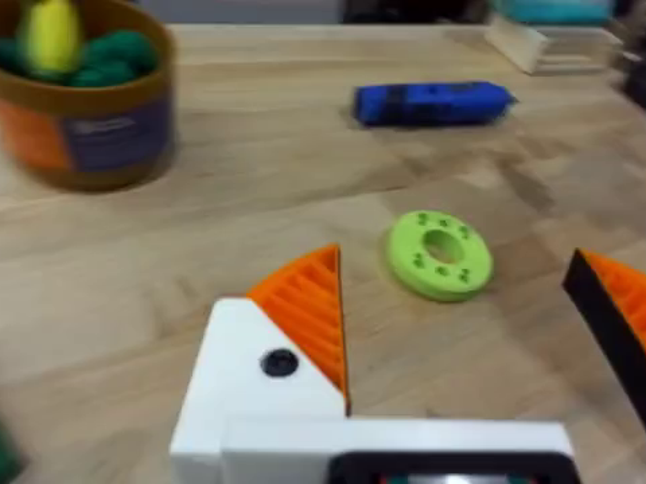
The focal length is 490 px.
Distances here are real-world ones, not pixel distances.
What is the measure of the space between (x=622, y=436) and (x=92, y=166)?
0.43m

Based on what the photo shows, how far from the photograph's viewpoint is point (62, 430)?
0.27 m

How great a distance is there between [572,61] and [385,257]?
564 mm

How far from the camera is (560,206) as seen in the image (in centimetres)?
52.0

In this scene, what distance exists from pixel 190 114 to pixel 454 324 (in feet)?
1.02

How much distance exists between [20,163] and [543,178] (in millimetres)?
509

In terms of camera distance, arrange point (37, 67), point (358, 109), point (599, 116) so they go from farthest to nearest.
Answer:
point (599, 116)
point (358, 109)
point (37, 67)

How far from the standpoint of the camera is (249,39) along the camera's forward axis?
1.975 feet

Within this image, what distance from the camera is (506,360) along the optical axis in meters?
0.37

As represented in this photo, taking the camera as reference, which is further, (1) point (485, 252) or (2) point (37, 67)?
(1) point (485, 252)

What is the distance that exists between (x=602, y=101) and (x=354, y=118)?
434mm

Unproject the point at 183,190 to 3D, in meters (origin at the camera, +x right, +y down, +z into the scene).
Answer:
(-0.115, -0.043, 0.410)

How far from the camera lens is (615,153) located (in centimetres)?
62.6

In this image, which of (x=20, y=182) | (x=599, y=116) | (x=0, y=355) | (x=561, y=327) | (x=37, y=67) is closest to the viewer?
(x=0, y=355)

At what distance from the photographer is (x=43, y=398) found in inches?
11.04

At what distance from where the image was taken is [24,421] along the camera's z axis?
27.1 cm

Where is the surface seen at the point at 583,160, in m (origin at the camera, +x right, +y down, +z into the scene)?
(0.322, -0.100, 0.596)

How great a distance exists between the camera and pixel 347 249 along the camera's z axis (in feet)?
1.34

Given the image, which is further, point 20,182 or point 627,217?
point 627,217

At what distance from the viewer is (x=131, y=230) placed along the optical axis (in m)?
0.37

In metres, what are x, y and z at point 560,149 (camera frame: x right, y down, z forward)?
(0.295, -0.114, 0.600)

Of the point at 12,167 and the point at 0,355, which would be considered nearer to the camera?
the point at 0,355

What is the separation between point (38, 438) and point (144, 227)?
0.16m
